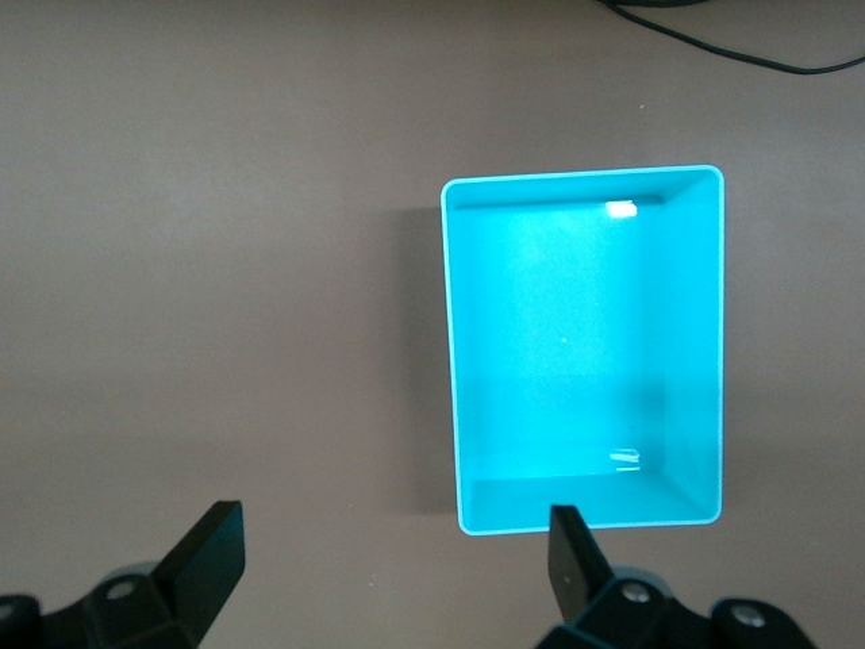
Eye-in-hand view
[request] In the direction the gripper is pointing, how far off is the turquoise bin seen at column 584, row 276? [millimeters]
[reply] 387 mm
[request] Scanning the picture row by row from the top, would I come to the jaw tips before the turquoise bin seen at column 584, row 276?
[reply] no
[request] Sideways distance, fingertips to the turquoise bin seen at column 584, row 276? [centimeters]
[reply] right: 16.9 cm
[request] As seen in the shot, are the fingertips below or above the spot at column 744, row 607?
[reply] above
